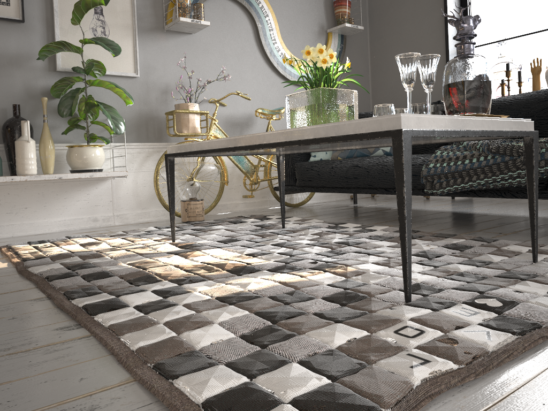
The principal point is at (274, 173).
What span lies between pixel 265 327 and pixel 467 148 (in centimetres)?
190

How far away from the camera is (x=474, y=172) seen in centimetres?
233

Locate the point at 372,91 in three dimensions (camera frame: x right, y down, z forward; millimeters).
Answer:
(1059, -883, 5106)

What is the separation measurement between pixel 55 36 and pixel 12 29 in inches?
10.1

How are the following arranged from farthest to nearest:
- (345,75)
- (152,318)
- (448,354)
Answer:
(345,75), (152,318), (448,354)

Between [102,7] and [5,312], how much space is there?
263 centimetres

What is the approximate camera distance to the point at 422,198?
451 centimetres

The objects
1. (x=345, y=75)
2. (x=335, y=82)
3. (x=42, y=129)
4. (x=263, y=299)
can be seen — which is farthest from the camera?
(x=345, y=75)

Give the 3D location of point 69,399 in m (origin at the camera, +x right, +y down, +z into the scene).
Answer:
(-0.35, 0.39, 0.82)

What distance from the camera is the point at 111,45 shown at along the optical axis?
313cm

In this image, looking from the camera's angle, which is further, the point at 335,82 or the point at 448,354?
the point at 335,82

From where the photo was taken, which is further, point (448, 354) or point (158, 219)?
point (158, 219)

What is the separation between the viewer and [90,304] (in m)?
1.31

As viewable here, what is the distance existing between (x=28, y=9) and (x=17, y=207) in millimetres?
1314

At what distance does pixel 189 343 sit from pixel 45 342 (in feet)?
1.20

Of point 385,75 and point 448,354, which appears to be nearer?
point 448,354

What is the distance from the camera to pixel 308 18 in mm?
4605

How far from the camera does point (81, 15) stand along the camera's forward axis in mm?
3116

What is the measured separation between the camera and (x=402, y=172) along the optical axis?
1.20m

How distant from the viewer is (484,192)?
236cm

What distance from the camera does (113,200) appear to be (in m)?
3.45

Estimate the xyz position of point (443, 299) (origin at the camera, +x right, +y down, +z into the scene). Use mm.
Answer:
(437, 325, 1217)

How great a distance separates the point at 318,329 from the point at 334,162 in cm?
236
